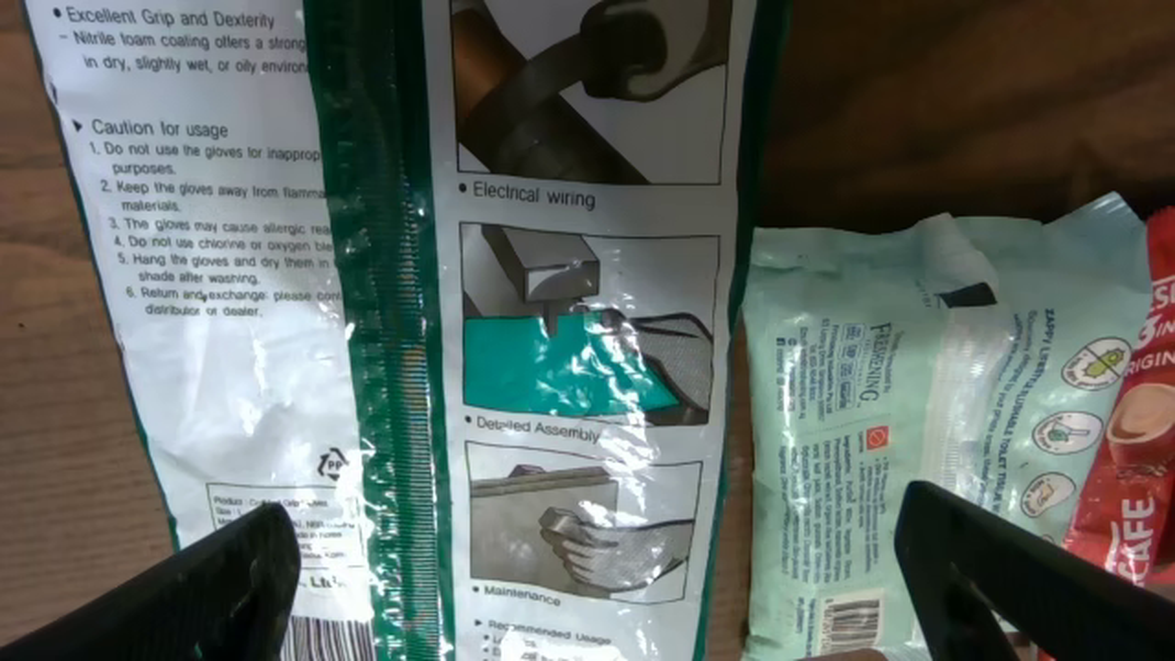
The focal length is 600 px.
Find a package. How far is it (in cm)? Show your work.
Location: (423, 287)
Endpoints: (114, 330), (729, 330)
Size in pixels = 729 - 114 = 615 px
Actual size ≈ 12.7 cm
Depth = focal length * actual size / size in pixels = 600 * 12.7 / 615 = 12.4 cm
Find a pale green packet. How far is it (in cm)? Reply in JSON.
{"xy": [878, 333], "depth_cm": 12.1}
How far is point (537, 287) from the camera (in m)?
0.113
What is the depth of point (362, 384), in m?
0.126
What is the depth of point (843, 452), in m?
0.132
